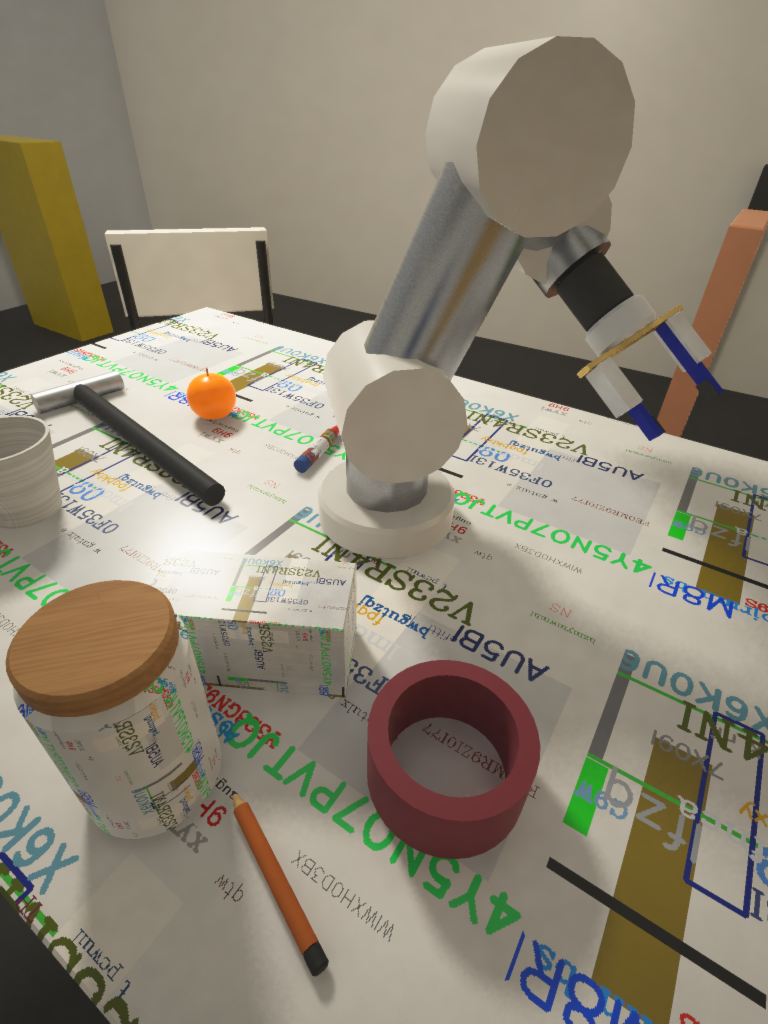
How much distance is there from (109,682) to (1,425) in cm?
42.0

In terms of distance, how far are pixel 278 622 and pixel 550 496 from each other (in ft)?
1.177

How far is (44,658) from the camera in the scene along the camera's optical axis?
0.799 feet

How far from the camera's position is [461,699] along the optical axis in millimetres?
359

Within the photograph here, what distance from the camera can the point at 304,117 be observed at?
3.150m

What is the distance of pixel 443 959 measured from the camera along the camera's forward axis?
0.885ft

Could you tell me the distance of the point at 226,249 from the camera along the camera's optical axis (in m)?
1.519

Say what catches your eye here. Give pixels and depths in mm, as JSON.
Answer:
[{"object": "pen", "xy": [280, 888], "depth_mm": 284}, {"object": "jar", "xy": [118, 705], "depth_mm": 243}]

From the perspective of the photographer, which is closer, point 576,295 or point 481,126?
point 481,126

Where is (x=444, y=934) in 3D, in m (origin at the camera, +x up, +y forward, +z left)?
(-0.217, 0.278, -0.031)

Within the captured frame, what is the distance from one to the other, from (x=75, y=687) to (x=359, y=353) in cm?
31.4

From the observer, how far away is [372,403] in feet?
1.347

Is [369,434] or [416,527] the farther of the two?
[416,527]

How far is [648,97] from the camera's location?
2362mm

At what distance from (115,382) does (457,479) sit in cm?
49.2

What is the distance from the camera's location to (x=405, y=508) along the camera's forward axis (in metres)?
0.502

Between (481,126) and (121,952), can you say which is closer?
(121,952)

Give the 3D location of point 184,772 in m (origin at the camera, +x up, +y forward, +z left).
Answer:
(-0.140, 0.292, 0.108)
